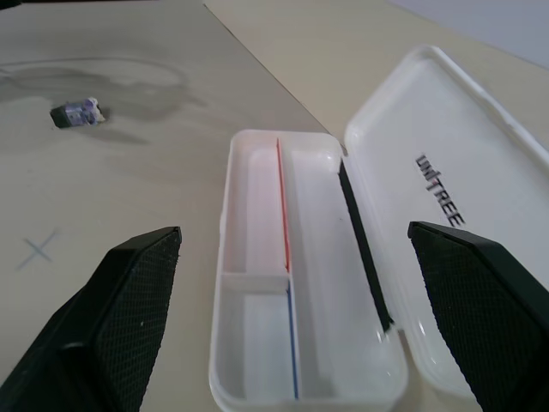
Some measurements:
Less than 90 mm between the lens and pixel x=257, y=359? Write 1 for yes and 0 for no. 0
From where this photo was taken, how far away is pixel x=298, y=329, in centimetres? 17.9 cm
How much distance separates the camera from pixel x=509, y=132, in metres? 0.163 m
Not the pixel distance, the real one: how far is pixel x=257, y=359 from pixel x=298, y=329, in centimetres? 2.7 cm
